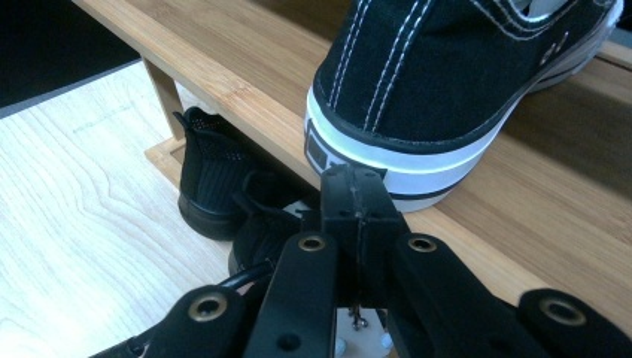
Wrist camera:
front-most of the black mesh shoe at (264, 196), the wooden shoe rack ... the wooden shoe rack
